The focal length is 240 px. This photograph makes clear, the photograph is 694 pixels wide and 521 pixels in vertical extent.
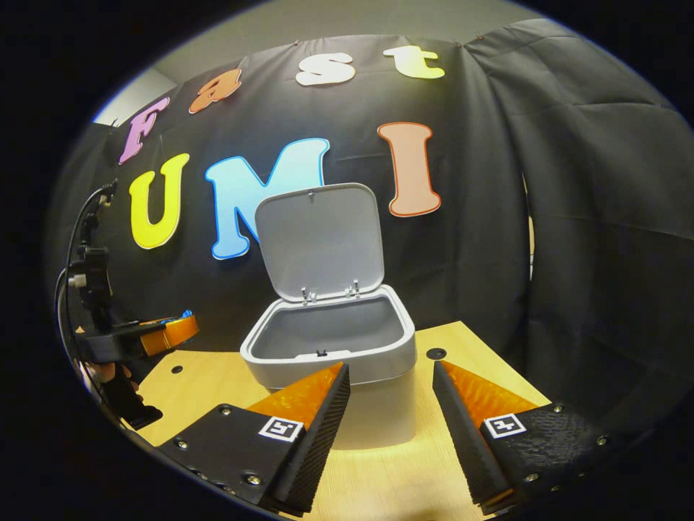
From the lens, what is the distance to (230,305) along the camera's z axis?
58.3 cm

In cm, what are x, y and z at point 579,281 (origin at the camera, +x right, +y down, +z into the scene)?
(54.1, 5.3, 33.5)

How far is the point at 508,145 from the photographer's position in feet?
1.528

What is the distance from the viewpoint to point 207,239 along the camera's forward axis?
0.548m

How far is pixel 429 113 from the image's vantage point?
516 mm

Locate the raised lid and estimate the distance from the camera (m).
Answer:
(322, 242), 0.338 m

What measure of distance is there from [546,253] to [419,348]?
17.79 inches

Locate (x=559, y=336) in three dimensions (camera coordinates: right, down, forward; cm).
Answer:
(55.5, 23.2, 38.9)

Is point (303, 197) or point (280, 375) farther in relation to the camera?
point (303, 197)

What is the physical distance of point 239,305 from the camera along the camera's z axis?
583 millimetres

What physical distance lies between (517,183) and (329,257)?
1.850 feet

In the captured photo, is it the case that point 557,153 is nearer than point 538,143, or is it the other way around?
point 557,153

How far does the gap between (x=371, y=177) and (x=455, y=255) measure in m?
0.338

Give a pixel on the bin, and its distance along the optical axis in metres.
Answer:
[371, 362], 0.187 metres

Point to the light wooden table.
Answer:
(212, 380)

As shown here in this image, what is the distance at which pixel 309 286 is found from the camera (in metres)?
0.357

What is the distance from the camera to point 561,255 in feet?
1.260

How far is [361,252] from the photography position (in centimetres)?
34.5

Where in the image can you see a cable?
[71, 239]

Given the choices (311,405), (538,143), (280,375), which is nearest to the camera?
(311,405)

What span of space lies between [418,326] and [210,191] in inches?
29.42
